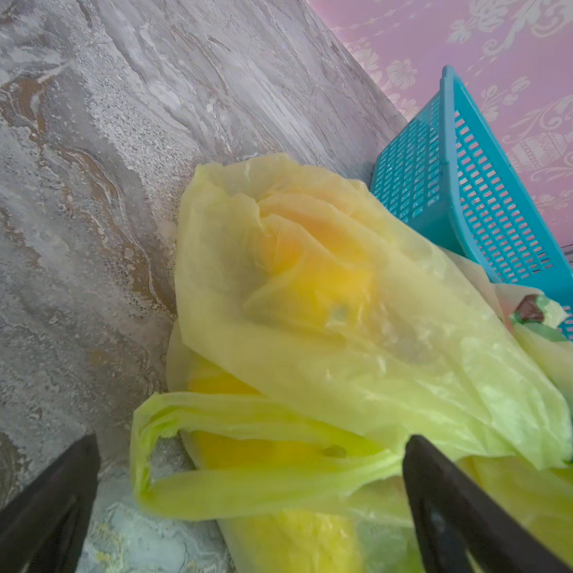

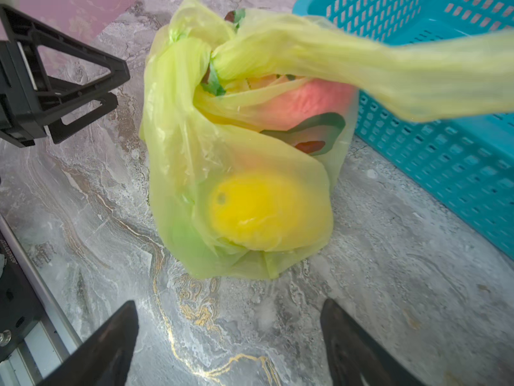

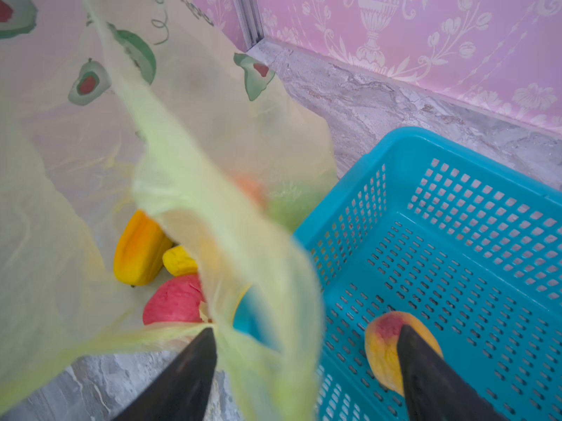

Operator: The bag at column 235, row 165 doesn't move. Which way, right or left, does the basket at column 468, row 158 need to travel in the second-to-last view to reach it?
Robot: Left
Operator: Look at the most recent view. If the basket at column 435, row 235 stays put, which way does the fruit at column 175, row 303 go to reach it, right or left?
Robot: Right
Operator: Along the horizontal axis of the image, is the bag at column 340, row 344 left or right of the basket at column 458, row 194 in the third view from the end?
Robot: Left
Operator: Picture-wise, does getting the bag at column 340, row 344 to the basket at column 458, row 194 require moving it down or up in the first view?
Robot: Up
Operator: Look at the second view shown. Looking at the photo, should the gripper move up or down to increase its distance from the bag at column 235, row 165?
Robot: Down
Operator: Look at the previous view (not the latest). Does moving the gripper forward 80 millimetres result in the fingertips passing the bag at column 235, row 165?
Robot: Yes
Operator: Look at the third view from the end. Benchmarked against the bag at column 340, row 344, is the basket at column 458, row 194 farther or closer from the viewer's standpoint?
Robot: Farther
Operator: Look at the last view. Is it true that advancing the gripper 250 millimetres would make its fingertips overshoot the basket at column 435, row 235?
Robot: Yes
